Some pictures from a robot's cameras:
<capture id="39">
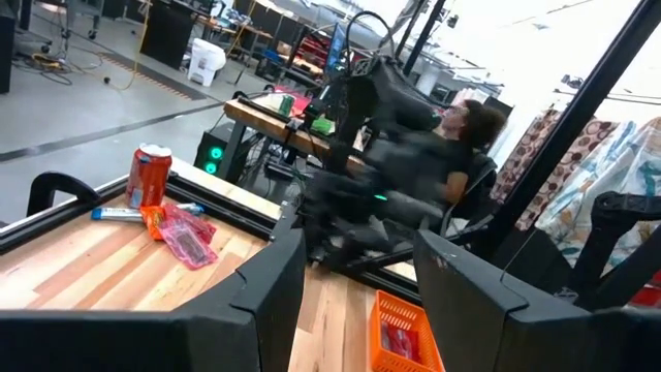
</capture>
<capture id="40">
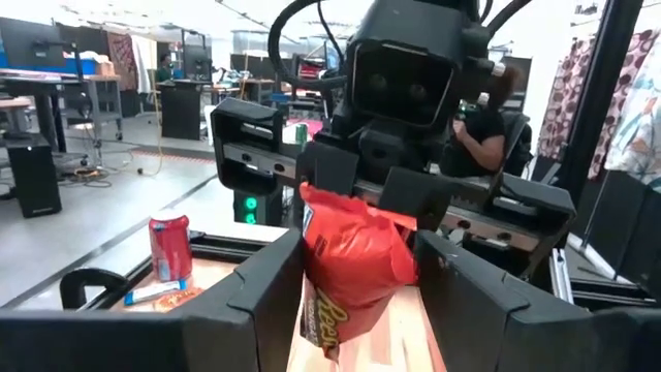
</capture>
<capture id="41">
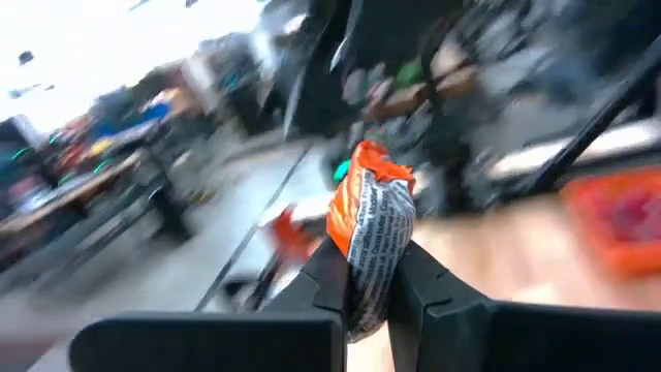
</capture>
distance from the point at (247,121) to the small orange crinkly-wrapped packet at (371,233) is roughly 561cm
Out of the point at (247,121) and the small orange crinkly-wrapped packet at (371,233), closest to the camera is the small orange crinkly-wrapped packet at (371,233).
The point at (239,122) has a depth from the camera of 539cm.
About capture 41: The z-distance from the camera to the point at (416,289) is 7cm.
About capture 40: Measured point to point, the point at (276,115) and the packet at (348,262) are 11cm apart.
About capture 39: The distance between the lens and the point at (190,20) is 499cm.
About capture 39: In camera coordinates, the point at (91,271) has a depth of 48cm.
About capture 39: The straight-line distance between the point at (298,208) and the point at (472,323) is 66cm.
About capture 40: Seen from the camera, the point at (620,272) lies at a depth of 225cm.
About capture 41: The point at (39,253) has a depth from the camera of 280cm.
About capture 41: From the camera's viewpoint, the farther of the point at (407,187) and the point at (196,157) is the point at (196,157).
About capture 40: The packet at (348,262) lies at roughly 9cm from the camera.
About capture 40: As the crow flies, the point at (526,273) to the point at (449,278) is 12cm.
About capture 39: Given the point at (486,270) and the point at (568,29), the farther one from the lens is the point at (568,29).
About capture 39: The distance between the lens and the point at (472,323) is 7cm.
